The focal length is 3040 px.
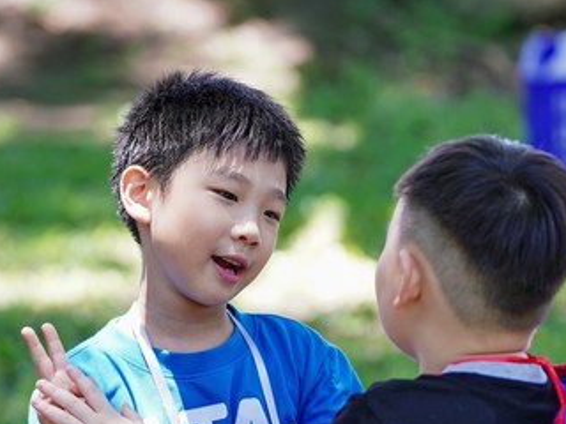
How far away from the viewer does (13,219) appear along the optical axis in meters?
10.9

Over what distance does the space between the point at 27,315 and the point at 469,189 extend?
5221mm

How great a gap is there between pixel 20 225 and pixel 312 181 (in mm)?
1258

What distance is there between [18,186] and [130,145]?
703cm

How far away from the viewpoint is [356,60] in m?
15.2

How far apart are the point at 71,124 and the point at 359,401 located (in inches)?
403

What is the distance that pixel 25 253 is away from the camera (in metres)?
10.1

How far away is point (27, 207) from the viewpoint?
36.2 ft

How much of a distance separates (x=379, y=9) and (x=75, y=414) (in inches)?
483

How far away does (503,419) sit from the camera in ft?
12.0

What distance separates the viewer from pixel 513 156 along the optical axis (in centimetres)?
385

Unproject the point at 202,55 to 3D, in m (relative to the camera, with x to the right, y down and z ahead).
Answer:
(-0.40, -0.77, 15.01)

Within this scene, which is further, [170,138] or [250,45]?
[250,45]

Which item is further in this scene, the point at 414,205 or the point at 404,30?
the point at 404,30

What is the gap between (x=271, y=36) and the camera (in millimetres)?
15334

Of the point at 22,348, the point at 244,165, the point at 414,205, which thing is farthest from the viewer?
the point at 22,348

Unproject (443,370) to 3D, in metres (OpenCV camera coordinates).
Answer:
(0.20, 0.20, 3.83)

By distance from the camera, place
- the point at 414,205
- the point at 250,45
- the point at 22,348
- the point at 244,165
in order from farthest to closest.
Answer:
the point at 250,45 > the point at 22,348 > the point at 244,165 > the point at 414,205

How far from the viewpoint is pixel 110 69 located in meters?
15.1

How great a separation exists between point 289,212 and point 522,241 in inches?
275

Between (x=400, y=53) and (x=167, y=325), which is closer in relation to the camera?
(x=167, y=325)

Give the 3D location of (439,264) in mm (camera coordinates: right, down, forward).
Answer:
(196, 65, 3806)

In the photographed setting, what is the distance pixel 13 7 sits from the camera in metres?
16.1
